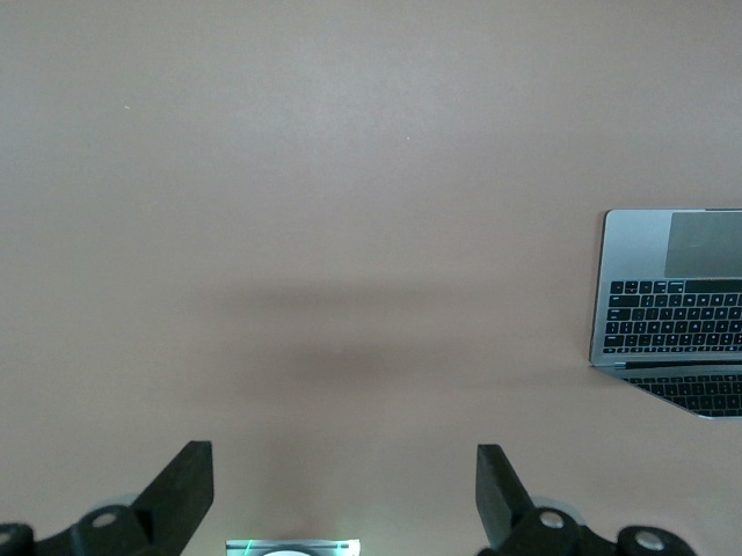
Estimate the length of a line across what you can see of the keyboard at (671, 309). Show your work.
Real span ≈ 10.0 cm
Edge pixels: (671, 281), (673, 353)
Span in pixels = sqrt((673 - 671)^2 + (353 - 281)^2) = 72 px
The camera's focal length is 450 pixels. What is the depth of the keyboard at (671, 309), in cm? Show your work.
Distance = focal length * real span / span in pixels = 450 * 10.0 / 72 = 62.5 cm
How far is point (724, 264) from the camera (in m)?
0.578
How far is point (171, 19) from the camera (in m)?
0.499
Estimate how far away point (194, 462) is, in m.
0.136
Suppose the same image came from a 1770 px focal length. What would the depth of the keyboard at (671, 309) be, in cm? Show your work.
Distance = focal length * real span / span in pixels = 1770 * 10.0 / 72 = 245.8 cm
